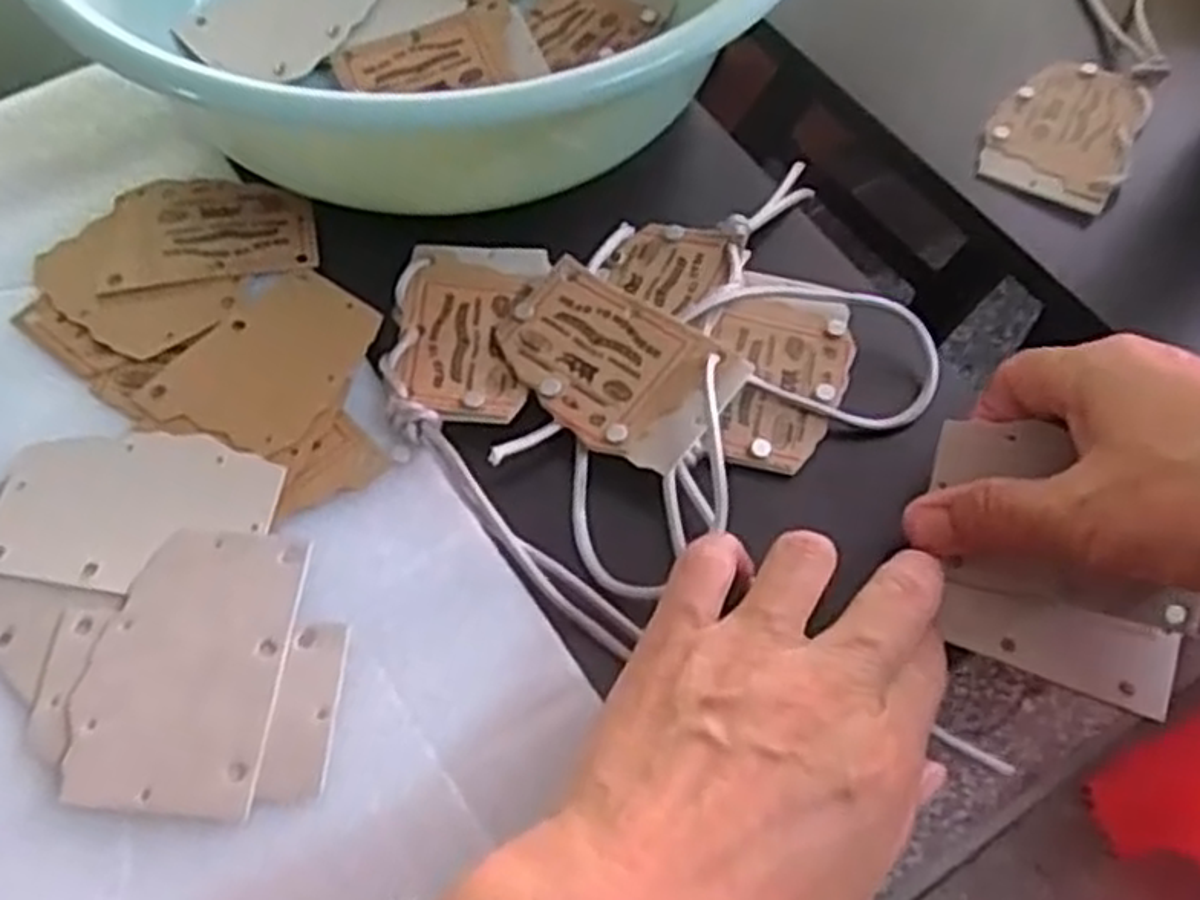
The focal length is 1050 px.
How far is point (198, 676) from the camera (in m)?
0.306
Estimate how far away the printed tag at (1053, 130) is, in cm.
44.9
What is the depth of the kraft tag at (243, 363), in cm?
36.7
